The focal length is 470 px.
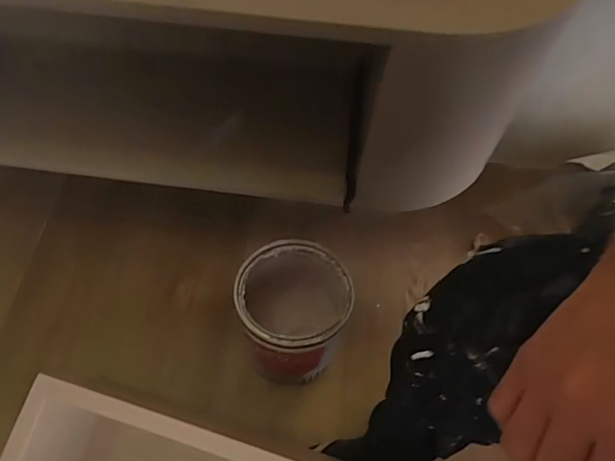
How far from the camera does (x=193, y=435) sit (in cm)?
48.4

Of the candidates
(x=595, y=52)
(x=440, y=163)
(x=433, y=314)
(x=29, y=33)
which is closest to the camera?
(x=433, y=314)

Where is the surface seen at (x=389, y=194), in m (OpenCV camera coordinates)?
(0.118, -0.050, 0.705)

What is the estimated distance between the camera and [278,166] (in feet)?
2.507

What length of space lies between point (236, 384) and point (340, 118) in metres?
0.482

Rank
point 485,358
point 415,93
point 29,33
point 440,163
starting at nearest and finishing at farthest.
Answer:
1. point 485,358
2. point 415,93
3. point 440,163
4. point 29,33

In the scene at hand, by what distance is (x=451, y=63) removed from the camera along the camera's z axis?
0.530 m

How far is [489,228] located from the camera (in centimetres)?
97.6

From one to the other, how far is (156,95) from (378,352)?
0.573m

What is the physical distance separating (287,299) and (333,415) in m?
0.231

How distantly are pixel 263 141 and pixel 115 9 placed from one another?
30.2cm

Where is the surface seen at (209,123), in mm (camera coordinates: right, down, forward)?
(-156, -167, 754)

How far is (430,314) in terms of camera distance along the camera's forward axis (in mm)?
403

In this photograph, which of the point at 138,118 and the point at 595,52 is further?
the point at 595,52

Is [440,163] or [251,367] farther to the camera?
[251,367]

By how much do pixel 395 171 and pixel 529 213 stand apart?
44.9 centimetres

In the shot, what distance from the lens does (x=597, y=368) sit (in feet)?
0.761

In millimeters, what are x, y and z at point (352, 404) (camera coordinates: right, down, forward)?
(77, 304, 812)

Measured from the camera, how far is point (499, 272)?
1.122ft

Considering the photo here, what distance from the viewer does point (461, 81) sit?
0.566 meters

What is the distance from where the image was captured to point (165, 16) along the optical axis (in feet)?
1.642

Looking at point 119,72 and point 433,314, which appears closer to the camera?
point 433,314

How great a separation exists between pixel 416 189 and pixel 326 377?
359mm
